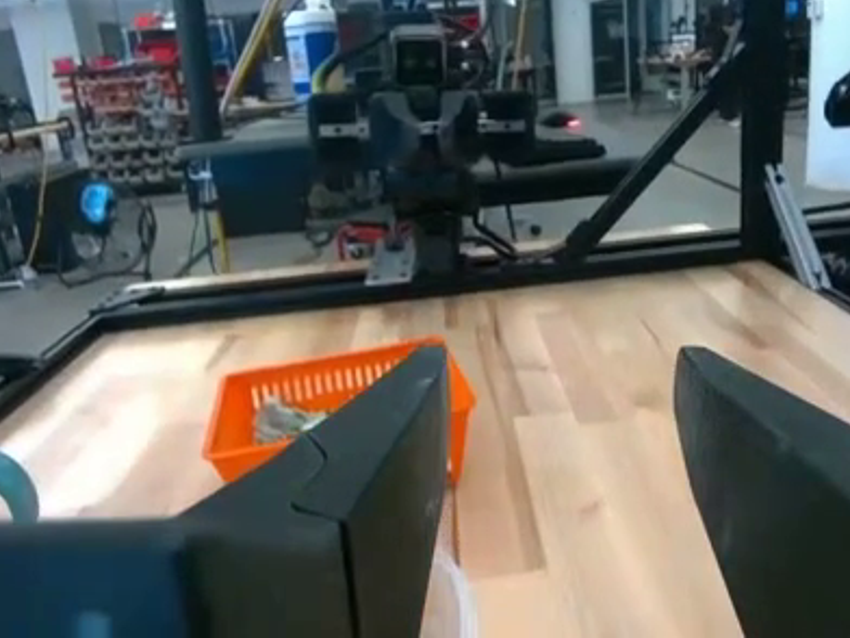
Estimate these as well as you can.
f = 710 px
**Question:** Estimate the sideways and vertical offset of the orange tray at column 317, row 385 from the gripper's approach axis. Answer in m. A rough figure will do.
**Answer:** You'd move 0.14 meters to the left and 0.20 meters down.

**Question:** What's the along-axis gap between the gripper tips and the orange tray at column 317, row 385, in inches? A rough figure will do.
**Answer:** It's 13 inches.

